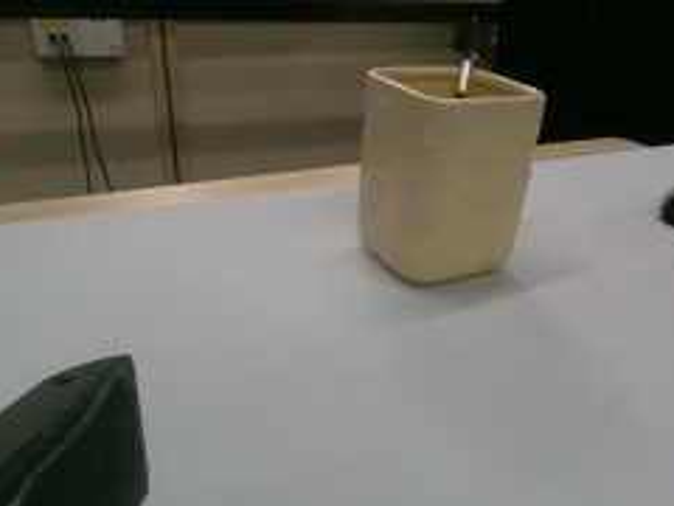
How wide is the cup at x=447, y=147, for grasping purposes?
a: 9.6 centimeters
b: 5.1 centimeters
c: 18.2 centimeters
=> a
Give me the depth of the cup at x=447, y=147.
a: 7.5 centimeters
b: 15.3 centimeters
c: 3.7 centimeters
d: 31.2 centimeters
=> d
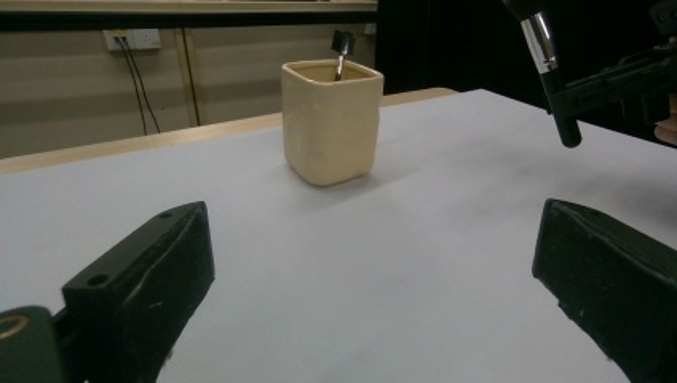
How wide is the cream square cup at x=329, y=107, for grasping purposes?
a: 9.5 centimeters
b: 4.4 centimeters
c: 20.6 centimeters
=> a
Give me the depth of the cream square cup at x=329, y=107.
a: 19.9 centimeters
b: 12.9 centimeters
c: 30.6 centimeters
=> c
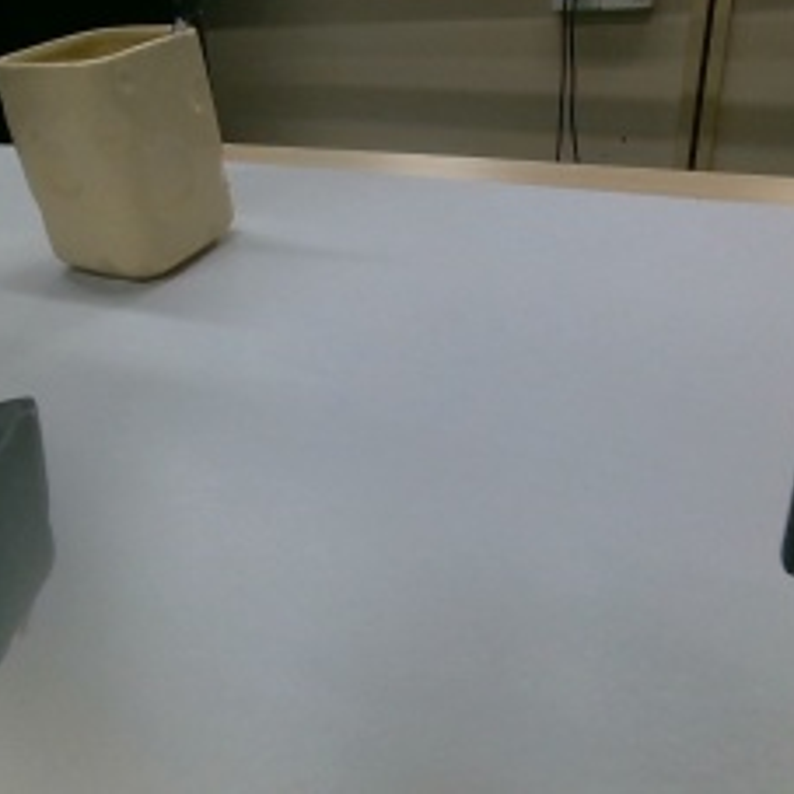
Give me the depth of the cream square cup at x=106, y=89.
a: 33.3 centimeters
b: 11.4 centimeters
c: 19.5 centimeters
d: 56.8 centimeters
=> a
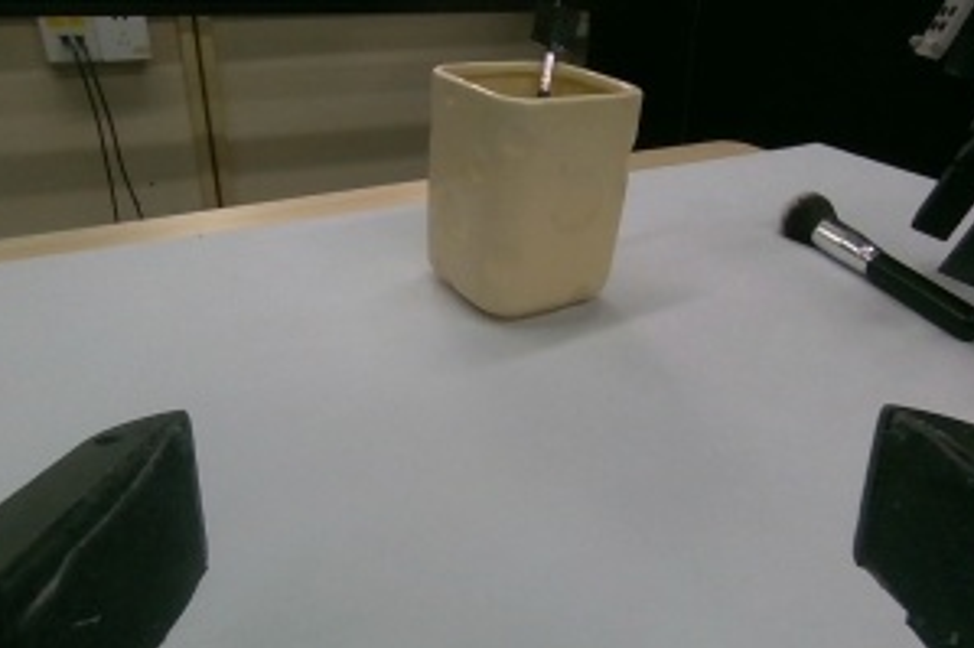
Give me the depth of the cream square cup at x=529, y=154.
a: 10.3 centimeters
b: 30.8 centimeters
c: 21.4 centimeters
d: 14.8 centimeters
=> b
